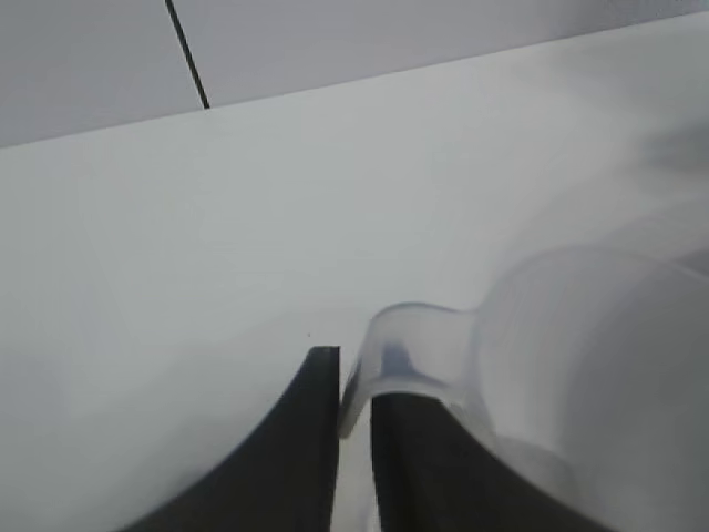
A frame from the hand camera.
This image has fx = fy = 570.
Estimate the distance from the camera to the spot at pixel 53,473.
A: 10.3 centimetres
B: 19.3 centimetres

B

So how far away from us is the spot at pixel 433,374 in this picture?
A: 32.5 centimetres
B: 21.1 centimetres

B

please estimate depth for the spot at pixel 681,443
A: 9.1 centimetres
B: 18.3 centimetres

B

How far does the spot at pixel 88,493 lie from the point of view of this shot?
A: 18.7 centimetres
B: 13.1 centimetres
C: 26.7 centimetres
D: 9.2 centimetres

A

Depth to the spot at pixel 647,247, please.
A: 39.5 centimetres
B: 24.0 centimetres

B

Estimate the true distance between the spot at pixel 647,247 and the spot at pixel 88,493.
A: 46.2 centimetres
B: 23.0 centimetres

B

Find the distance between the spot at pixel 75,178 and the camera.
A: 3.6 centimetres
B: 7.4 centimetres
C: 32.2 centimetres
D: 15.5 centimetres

C

